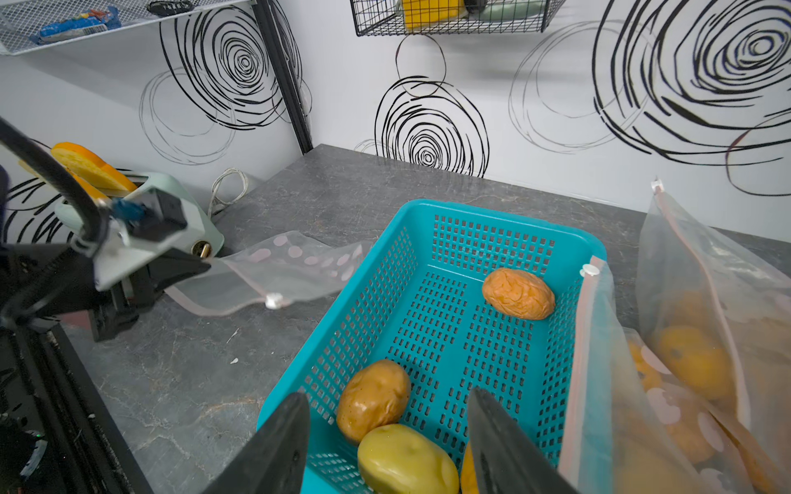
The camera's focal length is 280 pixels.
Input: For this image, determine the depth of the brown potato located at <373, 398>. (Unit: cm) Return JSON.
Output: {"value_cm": 28.9}
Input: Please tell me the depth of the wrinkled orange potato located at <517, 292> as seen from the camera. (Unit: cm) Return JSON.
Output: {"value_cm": 36.0}
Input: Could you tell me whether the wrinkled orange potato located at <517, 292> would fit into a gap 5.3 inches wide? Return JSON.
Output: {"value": true}
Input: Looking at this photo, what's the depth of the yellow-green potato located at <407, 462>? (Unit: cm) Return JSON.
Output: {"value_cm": 23.9}
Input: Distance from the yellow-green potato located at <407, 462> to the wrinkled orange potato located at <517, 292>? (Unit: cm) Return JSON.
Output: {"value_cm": 22.7}
